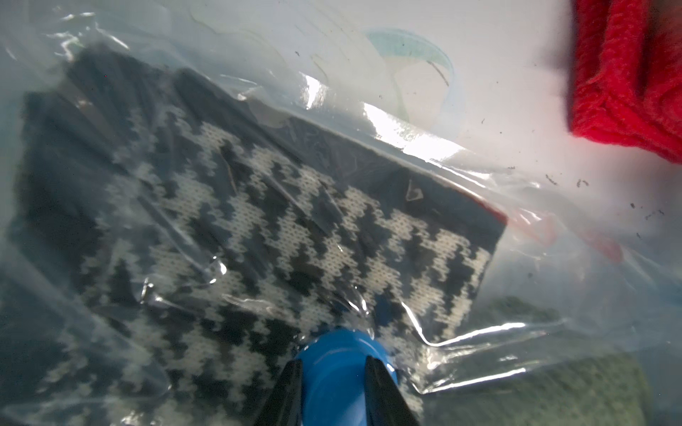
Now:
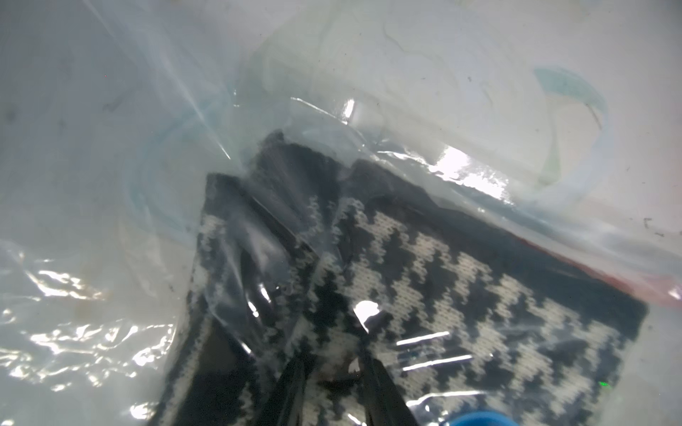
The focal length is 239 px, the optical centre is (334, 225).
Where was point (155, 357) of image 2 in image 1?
out of view
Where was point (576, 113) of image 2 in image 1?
[419, 71]
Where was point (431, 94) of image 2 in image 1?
[256, 75]
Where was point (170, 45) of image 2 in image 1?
out of view
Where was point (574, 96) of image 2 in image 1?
[414, 55]
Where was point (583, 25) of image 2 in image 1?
out of view
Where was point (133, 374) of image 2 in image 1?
out of view
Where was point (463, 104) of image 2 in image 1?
[294, 80]
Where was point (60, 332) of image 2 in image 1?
out of view
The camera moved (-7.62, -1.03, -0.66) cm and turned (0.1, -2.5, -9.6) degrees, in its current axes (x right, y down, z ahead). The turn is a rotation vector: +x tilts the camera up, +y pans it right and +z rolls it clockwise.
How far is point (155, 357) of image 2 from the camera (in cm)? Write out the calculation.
Same point in image 1: out of view, so can't triangulate
Estimated depth ≈ 11.7 cm
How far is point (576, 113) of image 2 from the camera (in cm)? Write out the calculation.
Same point in image 1: (419, 71)
Lens distortion: small, but non-square pixels can throw off triangulation
Estimated depth ≈ 14.4 cm
